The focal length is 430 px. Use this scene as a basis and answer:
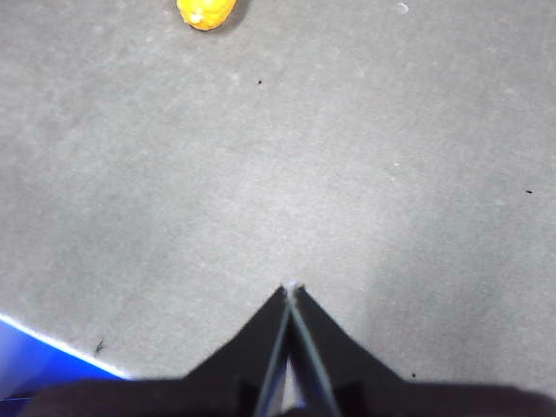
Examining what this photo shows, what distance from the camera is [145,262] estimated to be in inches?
11.97

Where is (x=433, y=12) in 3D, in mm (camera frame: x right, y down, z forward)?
(159, -201, 441)

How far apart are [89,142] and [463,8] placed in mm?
389

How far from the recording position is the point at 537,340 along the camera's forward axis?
30.0 cm

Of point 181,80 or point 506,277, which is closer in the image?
point 506,277

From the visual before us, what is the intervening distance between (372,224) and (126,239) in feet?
0.59

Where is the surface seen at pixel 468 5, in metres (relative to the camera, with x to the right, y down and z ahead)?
(0.200, -0.214, 0.450)

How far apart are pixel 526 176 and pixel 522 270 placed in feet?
0.28

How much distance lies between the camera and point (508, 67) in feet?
1.36

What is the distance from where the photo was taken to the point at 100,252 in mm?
305

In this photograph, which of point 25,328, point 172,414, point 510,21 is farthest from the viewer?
point 510,21

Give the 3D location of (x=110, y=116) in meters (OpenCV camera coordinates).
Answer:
(-0.135, -0.075, 0.355)

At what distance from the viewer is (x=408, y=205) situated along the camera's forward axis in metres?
0.34

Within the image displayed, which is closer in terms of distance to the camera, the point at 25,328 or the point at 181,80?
the point at 25,328

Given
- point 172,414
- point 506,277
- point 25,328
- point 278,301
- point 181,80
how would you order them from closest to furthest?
point 172,414 < point 278,301 < point 25,328 < point 506,277 < point 181,80

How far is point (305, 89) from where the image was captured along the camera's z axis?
0.38 m

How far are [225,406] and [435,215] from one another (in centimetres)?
31.4

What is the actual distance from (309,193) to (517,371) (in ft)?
0.63

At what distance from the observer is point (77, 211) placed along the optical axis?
31.7 cm

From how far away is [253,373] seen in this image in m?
0.08

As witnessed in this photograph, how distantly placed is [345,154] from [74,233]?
0.21 metres

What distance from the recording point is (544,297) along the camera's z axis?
31.4 cm

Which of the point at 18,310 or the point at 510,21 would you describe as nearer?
the point at 18,310
